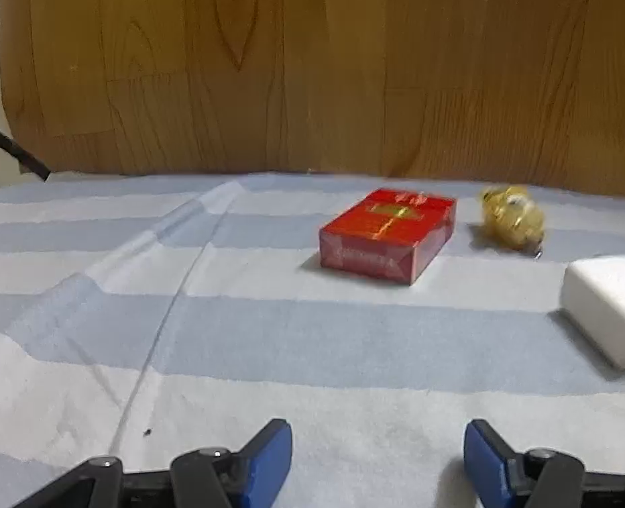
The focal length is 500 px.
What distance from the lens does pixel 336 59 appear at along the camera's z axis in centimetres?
41.4

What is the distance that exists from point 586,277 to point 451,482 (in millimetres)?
122

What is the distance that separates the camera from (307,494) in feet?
0.477

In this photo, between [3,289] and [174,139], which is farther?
[174,139]

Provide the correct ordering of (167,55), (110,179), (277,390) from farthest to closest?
(110,179) → (167,55) → (277,390)

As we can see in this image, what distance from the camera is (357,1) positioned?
38.6 centimetres

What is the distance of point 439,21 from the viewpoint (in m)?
0.388

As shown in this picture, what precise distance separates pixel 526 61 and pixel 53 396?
1.413 feet

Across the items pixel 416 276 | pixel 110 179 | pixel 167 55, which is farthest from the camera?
pixel 110 179

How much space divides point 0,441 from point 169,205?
25.6cm

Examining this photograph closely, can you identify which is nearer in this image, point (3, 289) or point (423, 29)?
point (3, 289)

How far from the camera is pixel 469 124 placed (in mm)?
431

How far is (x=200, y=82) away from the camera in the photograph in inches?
17.14

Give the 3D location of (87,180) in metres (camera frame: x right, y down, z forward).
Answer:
(-0.236, -0.081, 0.484)

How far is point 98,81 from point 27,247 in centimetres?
19.1

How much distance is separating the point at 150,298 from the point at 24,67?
0.368 meters

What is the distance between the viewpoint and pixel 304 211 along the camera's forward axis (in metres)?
0.364

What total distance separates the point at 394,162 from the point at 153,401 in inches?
13.20

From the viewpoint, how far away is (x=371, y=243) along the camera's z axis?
10.31 inches

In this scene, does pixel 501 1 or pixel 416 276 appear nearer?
pixel 416 276

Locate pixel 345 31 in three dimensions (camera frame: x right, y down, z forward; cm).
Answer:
(2.3, -19.2, 40.0)

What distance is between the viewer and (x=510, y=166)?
1.451 ft

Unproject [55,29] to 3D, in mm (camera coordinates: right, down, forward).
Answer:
(-264, -231, 423)
